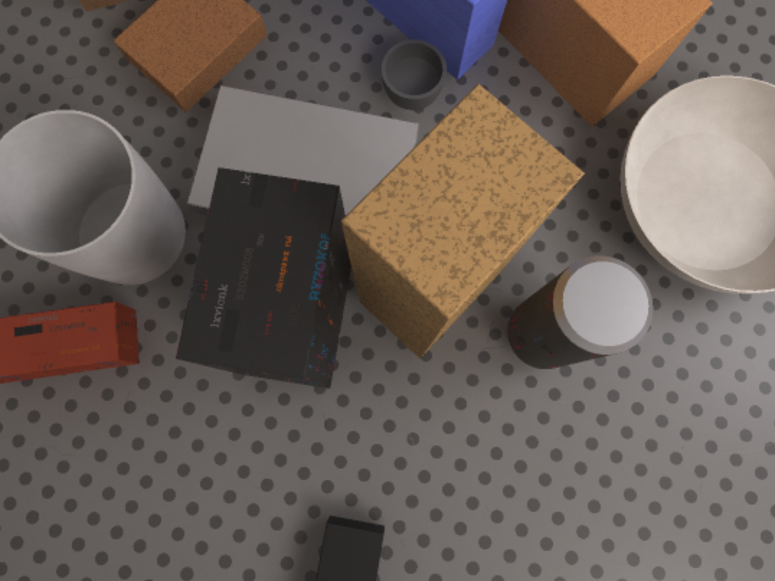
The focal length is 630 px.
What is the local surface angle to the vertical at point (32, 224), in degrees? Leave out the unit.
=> 2
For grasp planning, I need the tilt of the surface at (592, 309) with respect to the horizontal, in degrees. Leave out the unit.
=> 0
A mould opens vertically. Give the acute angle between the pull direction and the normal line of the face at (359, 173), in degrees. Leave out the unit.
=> 0
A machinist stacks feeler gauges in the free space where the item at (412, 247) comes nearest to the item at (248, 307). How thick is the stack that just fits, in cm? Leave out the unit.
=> 1
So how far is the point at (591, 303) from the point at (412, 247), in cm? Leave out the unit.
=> 12
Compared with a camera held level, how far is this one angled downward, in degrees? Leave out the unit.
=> 79
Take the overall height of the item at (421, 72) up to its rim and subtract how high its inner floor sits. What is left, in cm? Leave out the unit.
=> 2
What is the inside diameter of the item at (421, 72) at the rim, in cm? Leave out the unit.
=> 4
